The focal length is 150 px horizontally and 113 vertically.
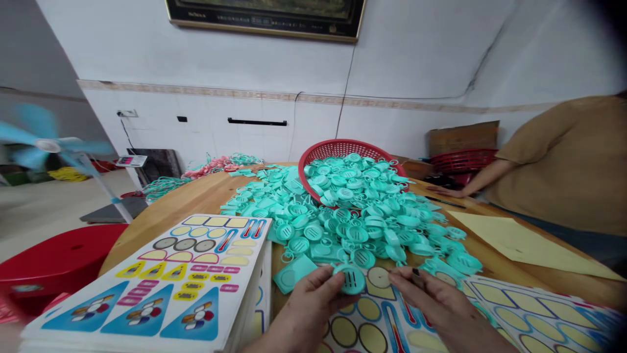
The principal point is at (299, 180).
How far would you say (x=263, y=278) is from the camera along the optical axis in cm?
26.5

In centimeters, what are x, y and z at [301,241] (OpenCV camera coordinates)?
(0.4, 19.3, 36.4)

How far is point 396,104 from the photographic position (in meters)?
1.47

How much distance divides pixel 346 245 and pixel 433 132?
1944 mm

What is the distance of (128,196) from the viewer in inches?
66.98

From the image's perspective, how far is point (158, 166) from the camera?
1.64 m

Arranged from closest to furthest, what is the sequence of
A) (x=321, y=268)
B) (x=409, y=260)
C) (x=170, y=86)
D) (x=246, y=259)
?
1. (x=321, y=268)
2. (x=246, y=259)
3. (x=409, y=260)
4. (x=170, y=86)

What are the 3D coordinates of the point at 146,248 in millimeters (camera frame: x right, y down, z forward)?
(-289, 169, 289)

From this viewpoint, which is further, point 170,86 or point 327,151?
point 170,86

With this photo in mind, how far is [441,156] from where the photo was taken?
1.55 metres

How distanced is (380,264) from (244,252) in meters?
0.30

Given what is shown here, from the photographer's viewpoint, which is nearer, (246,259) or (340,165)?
(246,259)

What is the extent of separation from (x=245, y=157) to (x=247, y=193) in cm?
88.1

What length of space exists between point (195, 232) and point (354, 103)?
1.73 m

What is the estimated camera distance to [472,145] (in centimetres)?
137.2

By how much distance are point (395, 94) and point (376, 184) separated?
1.49 m

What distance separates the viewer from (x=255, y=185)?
2.237 feet

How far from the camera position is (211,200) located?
572mm

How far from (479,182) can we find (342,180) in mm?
754

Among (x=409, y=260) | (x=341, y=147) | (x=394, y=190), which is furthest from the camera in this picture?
(x=341, y=147)

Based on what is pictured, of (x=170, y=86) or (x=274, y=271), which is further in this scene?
(x=170, y=86)

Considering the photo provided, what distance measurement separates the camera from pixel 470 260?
0.34 m

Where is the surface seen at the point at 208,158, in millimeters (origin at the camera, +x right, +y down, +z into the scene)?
(-857, -279, 1453)
